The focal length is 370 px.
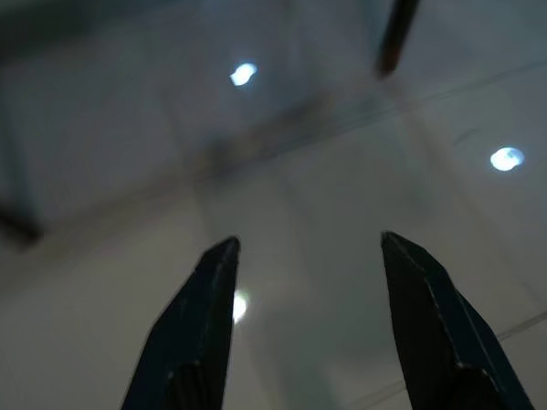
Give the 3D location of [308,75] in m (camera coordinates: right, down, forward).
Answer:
(0.087, -0.326, 0.937)

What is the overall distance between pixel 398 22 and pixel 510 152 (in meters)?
0.39

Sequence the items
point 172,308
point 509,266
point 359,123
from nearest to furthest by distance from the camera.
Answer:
point 172,308, point 509,266, point 359,123

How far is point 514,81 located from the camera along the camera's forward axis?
0.91m

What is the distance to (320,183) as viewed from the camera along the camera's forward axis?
811mm

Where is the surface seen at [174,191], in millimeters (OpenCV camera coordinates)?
(-215, -29, 819)

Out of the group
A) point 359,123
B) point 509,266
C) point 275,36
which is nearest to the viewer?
point 509,266

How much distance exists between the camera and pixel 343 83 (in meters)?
0.92

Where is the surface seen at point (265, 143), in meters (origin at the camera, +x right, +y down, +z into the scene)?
(-0.019, -0.139, 0.852)

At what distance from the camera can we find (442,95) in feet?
2.95

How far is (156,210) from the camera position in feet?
2.65

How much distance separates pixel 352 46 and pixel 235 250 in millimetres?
999

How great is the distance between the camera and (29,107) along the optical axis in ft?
2.98

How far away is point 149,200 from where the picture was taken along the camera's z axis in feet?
2.68

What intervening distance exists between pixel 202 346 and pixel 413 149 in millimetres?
851

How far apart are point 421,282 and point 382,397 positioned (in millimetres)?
643

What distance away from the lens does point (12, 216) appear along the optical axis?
2.621ft

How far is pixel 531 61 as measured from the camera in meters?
0.94

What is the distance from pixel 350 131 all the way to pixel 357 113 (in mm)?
53

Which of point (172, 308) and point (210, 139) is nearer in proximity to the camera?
point (172, 308)

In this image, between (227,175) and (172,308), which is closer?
(172,308)

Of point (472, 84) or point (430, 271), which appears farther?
point (472, 84)
